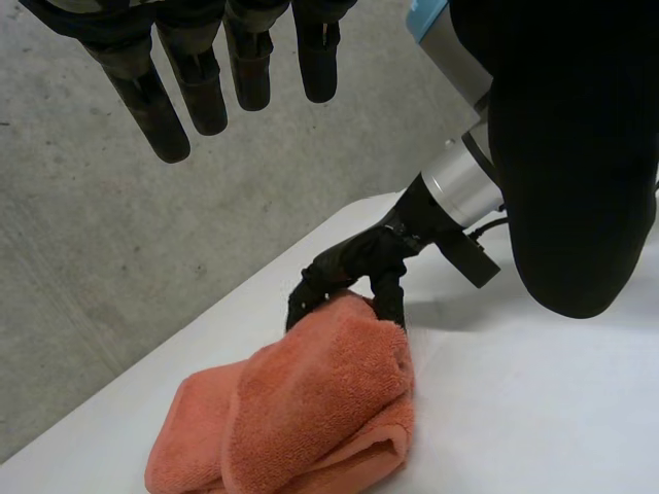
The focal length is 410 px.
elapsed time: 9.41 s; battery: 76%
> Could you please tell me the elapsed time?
9.41 s
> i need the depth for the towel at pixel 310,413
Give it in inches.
The towel at pixel 310,413 has a depth from the camera of 10.3 inches.
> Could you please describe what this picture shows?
A black robotic hand on a silver arm is gripping a coral-coloured towel on a white surface, with dark fingers of another gripper hanging at the top edge and a grey floor beyond.
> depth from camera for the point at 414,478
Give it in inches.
The point at 414,478 lies at roughly 10.4 inches from the camera.
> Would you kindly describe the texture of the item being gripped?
It looks soft and fluffy, with a fuzzy pile.
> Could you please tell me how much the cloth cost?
Sorry, the photo doesn't show its price, so I can't tell.
